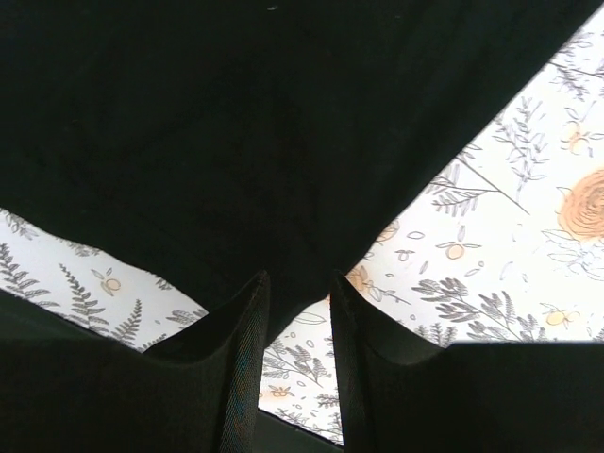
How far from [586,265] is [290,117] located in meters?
0.19

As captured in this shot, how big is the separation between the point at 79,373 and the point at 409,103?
0.519 feet

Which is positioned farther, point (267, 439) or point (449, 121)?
point (267, 439)

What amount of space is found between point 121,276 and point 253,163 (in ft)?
0.32

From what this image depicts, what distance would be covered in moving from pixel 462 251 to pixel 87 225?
0.641 ft

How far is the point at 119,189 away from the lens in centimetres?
17.3

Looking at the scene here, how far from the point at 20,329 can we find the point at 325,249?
0.19m

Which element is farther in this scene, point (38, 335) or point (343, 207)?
point (38, 335)

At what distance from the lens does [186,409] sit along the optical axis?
0.06 m

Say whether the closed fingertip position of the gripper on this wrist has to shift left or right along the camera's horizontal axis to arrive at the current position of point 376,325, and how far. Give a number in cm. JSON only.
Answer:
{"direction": "right", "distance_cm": 2.0}

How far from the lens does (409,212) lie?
0.19 meters

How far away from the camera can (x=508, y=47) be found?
5.98 inches

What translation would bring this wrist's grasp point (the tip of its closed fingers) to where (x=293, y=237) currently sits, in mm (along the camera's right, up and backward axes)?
(-3, 16, -40)

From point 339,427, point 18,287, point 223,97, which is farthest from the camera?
point 339,427

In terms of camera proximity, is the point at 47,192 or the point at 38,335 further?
the point at 38,335

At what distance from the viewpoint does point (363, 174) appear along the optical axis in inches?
6.88

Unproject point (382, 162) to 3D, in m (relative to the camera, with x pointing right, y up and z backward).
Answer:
(0.037, 0.032, -0.172)

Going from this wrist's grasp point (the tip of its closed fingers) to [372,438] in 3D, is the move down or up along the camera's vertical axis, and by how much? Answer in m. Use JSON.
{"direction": "down", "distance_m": 0.019}

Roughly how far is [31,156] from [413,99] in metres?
0.17

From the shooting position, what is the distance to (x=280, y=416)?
0.859 feet

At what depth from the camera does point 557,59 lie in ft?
0.51

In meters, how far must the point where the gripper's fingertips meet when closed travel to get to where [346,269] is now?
0.06

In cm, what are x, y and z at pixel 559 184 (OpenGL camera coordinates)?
(12.9, 2.3, -18.4)

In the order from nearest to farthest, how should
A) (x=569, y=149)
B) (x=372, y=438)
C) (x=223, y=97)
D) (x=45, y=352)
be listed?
1. (x=45, y=352)
2. (x=372, y=438)
3. (x=223, y=97)
4. (x=569, y=149)

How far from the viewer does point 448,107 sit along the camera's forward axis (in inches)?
6.33

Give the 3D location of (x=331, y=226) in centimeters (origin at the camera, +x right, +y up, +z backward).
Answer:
(1.5, 0.2, -18.7)

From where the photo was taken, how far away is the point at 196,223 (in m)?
0.18
